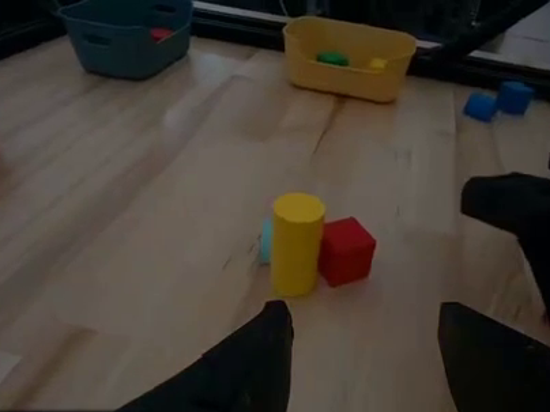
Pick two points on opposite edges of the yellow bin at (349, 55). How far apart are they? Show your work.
Real span ~ 14.2 cm
Opposite edges: (284, 47), (406, 70)
Apparent span = sqrt((406 - 284)**2 + (70 - 47)**2) = 124 px
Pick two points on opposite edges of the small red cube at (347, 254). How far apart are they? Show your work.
Real span ~ 4.2 cm
Opposite edges: (347, 218), (347, 283)
Apparent span = 283 - 218 = 65 px
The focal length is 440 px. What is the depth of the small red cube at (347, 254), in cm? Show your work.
Depth = focal length * real span / apparent span = 440 * 4.2 / 65 = 28.4 cm
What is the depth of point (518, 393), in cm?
7.2
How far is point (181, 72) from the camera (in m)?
0.525
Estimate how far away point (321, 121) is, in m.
0.466
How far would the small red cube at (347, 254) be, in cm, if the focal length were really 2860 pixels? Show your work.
Depth = focal length * real span / apparent span = 2860 * 4.2 / 65 = 184.8 cm
